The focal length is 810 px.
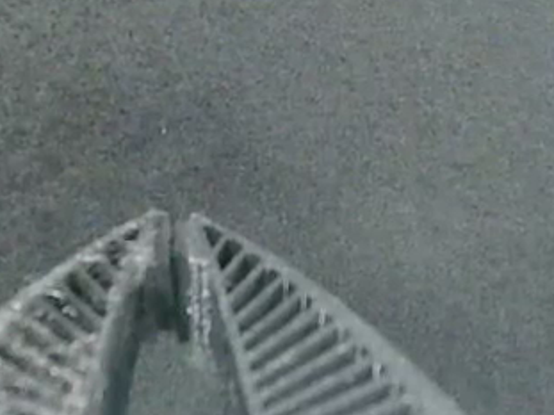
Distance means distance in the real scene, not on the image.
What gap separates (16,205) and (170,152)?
0.035 meters

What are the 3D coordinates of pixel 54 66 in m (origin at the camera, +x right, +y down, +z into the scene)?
(-0.052, -0.033, 0.185)

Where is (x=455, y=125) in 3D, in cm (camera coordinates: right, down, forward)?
(4.3, -2.0, 19.9)

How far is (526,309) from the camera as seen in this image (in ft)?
0.601

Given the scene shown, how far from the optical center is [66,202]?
17.3cm

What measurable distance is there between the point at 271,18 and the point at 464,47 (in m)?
0.051

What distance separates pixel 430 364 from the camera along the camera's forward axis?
17.4 centimetres

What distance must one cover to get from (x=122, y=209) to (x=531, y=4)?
125 mm

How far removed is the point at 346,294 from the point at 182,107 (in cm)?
5.6

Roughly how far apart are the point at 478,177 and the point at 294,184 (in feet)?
0.145

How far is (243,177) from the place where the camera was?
182 mm

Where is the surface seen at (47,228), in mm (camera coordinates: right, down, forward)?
(-48, 5, 170)

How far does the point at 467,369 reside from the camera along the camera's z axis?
175 mm

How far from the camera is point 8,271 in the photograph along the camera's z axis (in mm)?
165

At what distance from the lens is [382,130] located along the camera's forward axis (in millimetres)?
194

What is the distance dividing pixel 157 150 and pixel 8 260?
40mm

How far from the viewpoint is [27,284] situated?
0.535ft

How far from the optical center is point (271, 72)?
0.641ft
